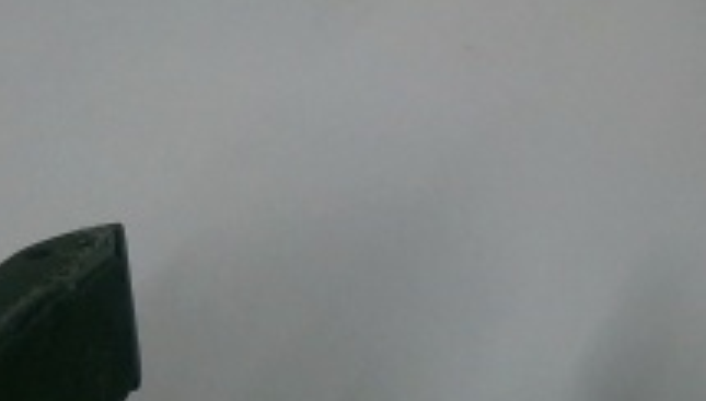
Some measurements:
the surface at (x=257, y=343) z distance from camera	14.6 centimeters
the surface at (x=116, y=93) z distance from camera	18.7 centimeters
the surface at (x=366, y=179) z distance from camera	16.9 centimeters
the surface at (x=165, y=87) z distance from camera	18.8 centimeters
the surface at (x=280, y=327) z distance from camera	14.8 centimeters
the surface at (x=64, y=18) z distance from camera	20.4 centimeters
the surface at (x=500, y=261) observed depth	15.5 centimeters
